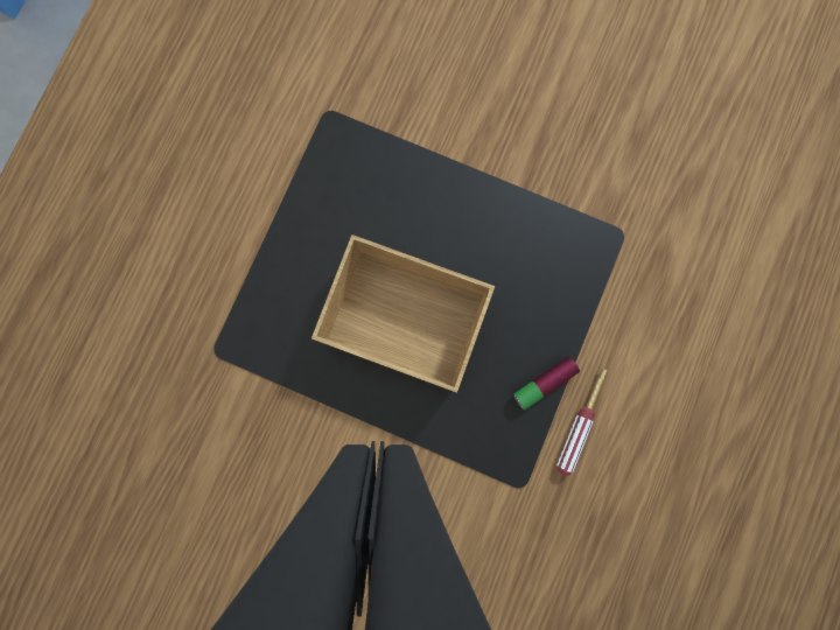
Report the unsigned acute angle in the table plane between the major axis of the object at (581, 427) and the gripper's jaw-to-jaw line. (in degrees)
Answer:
67 degrees
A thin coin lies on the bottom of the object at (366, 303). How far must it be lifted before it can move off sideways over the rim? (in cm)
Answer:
5.4 centimetres
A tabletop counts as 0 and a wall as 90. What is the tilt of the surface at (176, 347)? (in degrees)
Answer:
0 degrees
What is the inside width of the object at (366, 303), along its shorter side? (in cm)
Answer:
9.2 centimetres
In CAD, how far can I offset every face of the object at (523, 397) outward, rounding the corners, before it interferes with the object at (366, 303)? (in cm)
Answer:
5.5 centimetres
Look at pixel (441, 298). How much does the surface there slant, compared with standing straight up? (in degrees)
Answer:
90 degrees
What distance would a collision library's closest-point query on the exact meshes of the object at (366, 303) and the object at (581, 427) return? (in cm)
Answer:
11.8 centimetres
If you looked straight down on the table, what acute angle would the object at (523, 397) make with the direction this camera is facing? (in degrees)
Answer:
58 degrees
